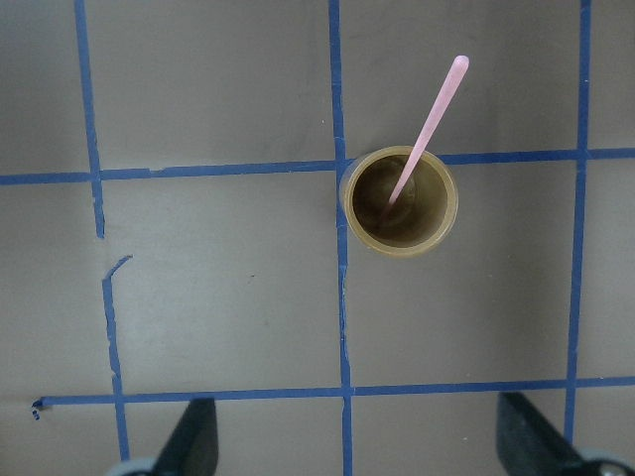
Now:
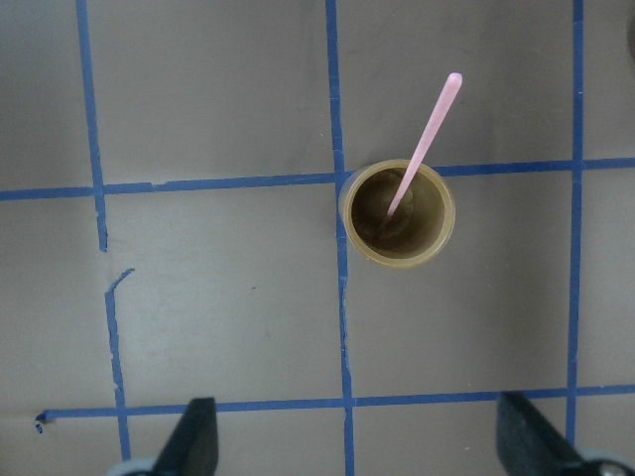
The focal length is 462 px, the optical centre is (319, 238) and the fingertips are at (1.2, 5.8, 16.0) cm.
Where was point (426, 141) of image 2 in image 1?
[430, 127]
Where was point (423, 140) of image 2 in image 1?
[427, 126]
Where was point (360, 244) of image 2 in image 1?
[361, 232]
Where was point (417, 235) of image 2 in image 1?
[418, 224]
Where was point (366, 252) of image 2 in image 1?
[367, 240]
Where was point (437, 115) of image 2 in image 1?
[442, 99]
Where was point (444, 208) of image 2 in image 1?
[446, 197]
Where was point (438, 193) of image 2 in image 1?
[441, 182]
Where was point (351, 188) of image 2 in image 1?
[352, 176]
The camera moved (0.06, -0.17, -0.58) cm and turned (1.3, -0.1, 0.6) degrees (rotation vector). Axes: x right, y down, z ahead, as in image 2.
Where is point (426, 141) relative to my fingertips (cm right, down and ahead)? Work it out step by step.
Match in image 1: (430, 127)
Lens distortion: small
With the camera's turn undone = (430, 127) rotated by (-1.3, 0.1, -0.6) degrees = (429, 137)
Disparity in y = 137 - 141 = -4 px, too small to triangulate
Depth ~ 29.7 cm
Right of the camera = (x - centre x) * depth / focal length = (426 - 319) * 29.7 / 462 = 6.9 cm
Down from the camera = (y - centre y) * depth / focal length = (141 - 238) * 29.7 / 462 = -6.2 cm
Offset = (right, down, depth) - fingertips = (6.9, -6.2, 29.7) - (1.2, 5.8, 16.0) = (5.7, -12.0, 13.7) cm
Would closing now pinch that exact spot? no
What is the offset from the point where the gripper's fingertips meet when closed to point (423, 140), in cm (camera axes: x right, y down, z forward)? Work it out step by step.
Match in image 1: (427, 126)
Lens distortion: small
With the camera's turn undone = (427, 126) rotated by (-1.3, 0.1, -0.6) degrees = (426, 136)
Disparity in y = 136 - 140 = -4 px, too small to triangulate
Depth ~ 29.8 cm
Right of the camera = (x - centre x) * depth / focal length = (423 - 319) * 29.8 / 462 = 6.7 cm
Down from the camera = (y - centre y) * depth / focal length = (140 - 238) * 29.8 / 462 = -6.3 cm
Offset = (right, down, depth) - fingertips = (6.7, -6.3, 29.8) - (1.2, 5.8, 16.0) = (5.5, -12.1, 13.8) cm
Would closing now pinch that exact spot? no
